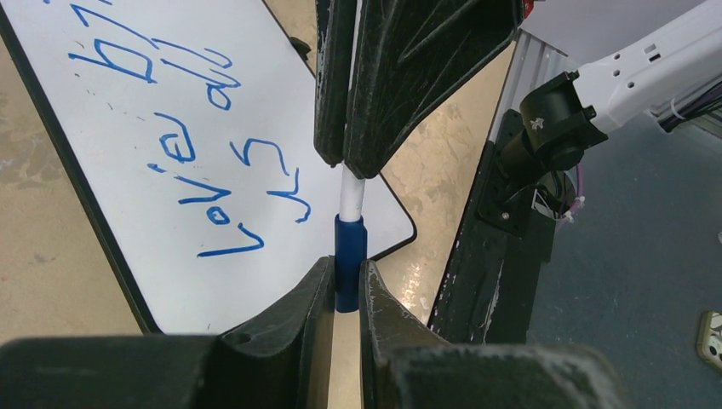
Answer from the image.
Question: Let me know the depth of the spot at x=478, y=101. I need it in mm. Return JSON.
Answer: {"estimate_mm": 559}

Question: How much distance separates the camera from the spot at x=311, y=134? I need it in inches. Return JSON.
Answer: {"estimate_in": 14.8}

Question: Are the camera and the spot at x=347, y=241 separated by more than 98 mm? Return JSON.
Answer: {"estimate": true}

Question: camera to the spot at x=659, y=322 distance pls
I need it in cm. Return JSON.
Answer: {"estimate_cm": 47.3}

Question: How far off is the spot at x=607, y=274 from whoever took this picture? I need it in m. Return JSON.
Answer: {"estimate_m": 0.481}

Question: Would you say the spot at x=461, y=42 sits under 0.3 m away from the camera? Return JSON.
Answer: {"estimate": true}

